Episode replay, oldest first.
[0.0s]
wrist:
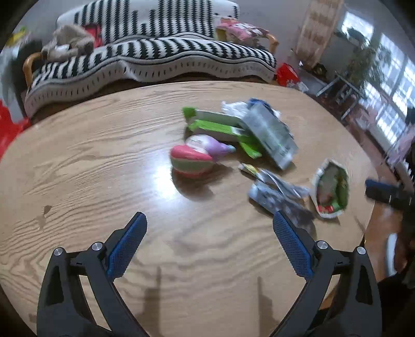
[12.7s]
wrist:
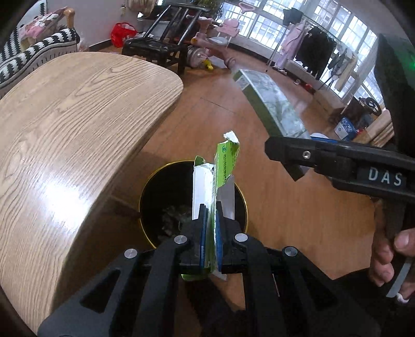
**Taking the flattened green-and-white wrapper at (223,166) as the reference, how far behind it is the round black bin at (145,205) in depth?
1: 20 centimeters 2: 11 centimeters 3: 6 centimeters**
1

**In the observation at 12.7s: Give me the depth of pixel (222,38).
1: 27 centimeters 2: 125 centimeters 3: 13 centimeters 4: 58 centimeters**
2

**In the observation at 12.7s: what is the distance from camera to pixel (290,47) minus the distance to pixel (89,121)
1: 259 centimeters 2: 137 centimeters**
2

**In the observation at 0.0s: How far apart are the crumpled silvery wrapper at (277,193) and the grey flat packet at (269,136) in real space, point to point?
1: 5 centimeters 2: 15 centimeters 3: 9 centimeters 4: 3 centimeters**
3

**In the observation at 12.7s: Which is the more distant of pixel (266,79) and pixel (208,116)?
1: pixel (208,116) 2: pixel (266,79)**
1

